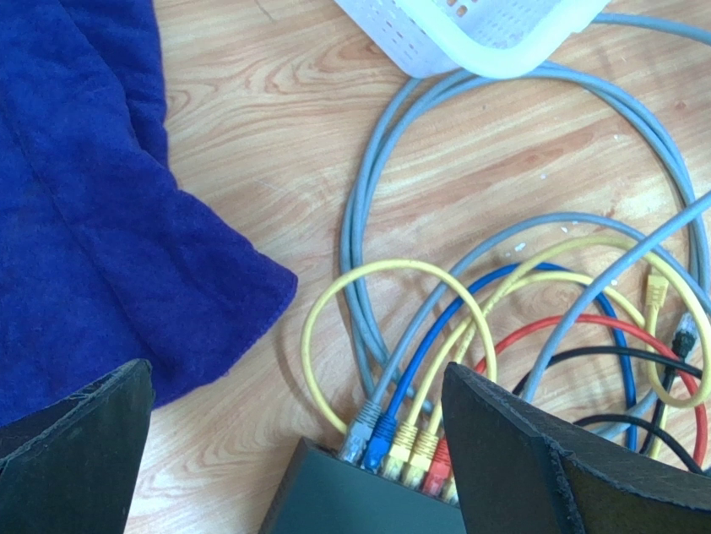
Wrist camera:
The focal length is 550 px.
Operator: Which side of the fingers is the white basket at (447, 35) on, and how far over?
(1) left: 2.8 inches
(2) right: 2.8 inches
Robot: 2
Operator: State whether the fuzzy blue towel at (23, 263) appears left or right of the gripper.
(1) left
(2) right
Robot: 1
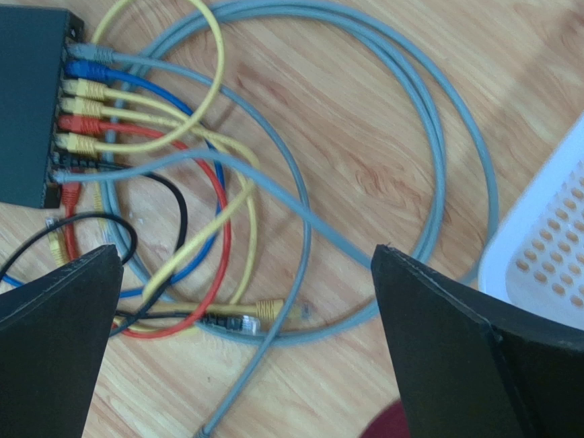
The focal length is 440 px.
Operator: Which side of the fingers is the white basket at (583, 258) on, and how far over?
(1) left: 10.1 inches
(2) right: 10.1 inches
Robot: 2
